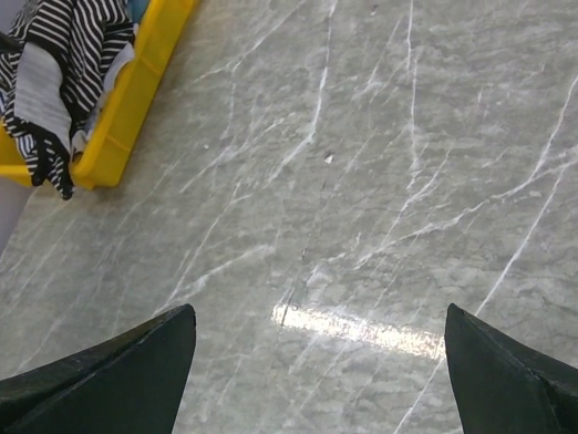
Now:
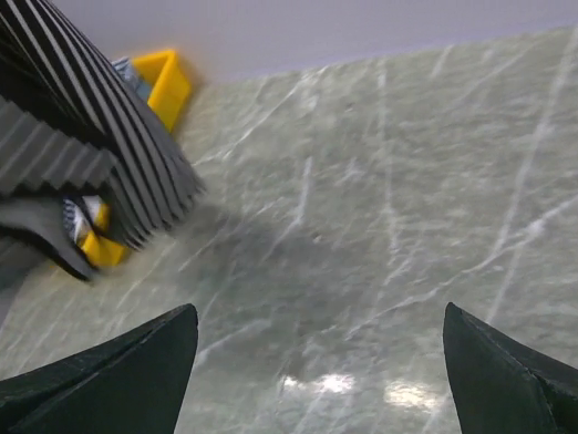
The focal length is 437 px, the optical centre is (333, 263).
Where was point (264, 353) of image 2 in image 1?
[265, 281]
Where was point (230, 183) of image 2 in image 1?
[239, 97]
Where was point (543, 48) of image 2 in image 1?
out of view
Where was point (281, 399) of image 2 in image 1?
[282, 329]
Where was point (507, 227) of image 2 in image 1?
[549, 147]
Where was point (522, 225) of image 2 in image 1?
[567, 144]
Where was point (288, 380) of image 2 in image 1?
[290, 310]
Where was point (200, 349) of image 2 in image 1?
[200, 277]
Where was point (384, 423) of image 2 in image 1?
[392, 360]
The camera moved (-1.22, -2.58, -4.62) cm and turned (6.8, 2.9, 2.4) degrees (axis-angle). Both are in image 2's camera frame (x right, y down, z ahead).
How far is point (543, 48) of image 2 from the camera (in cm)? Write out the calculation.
Match in image 1: out of view, so can't triangulate
Depth ≈ 50.7 cm
